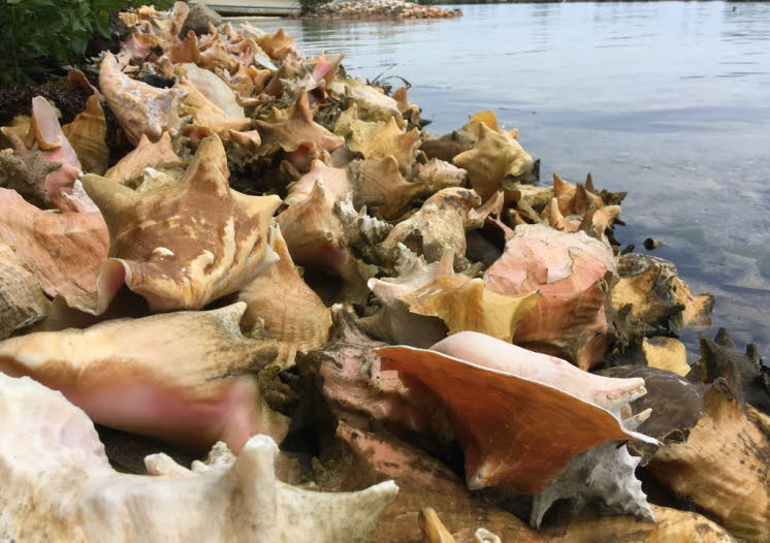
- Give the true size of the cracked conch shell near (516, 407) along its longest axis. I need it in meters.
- 0.24 m.
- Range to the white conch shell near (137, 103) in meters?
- 1.56 m.
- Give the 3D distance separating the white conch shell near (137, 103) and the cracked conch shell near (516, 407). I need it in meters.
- 0.93 m.
